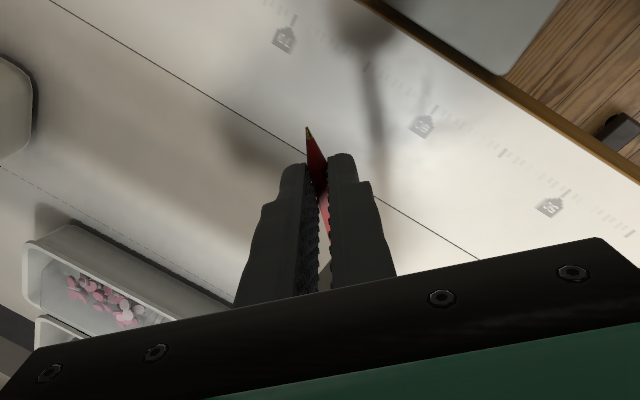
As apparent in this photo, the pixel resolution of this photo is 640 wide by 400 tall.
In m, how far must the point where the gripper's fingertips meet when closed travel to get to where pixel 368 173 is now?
0.106

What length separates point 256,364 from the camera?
0.064 meters

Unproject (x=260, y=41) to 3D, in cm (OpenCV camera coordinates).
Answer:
(-3.7, -9.8, 25.3)

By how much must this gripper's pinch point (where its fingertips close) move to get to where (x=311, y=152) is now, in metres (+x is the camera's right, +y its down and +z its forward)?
(-0.005, -0.012, -0.015)

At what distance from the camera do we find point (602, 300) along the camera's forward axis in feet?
0.193

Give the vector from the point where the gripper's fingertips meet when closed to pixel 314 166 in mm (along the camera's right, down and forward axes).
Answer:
(-4, -7, -12)

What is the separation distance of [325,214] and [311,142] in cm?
3.7

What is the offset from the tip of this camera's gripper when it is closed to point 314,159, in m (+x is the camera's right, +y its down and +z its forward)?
(-0.004, -0.009, -0.014)

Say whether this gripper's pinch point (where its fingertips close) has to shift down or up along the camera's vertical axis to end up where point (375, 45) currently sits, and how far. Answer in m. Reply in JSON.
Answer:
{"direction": "up", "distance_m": 0.082}

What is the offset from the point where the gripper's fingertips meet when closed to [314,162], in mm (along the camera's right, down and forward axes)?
(-4, -8, -13)

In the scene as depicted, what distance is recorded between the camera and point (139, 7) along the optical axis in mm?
260

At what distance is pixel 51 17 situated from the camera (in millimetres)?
280

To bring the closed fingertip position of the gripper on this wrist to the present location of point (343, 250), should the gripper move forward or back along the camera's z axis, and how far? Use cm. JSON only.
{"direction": "back", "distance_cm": 7.9}

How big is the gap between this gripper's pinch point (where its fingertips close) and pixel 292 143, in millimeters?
109

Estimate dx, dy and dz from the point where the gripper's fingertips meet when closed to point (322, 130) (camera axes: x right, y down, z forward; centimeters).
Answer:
(0.0, -3.9, 9.1)

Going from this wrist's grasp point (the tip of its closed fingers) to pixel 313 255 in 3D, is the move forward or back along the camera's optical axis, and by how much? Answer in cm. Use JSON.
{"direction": "back", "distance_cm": 4.7}

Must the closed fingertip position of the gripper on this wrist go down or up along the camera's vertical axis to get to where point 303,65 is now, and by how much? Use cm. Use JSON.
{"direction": "up", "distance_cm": 7.6}

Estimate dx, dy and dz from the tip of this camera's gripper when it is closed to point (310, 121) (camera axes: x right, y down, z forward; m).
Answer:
(-0.008, -0.045, 0.089)
